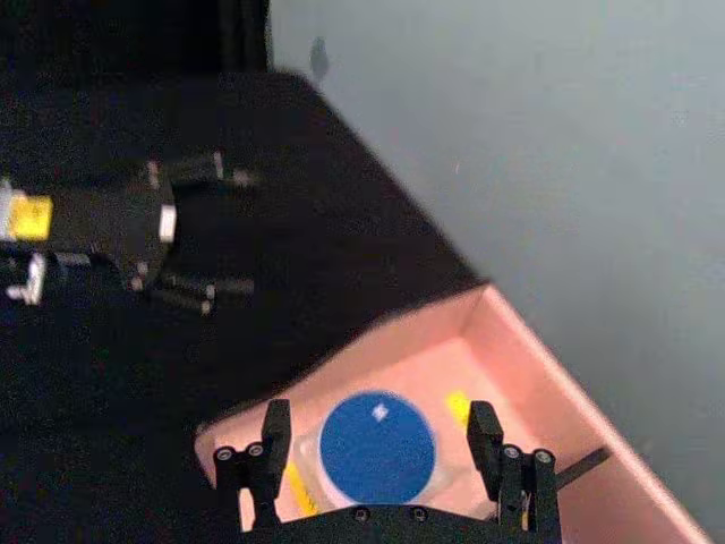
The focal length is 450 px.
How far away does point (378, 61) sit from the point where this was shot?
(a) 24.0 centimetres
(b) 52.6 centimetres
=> b
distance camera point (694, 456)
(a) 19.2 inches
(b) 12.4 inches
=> b
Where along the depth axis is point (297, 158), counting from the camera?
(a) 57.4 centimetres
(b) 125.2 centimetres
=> a
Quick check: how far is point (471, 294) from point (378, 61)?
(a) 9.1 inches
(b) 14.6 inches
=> b
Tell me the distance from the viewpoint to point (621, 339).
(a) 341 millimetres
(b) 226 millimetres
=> a
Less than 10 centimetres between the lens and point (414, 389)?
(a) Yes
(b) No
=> b
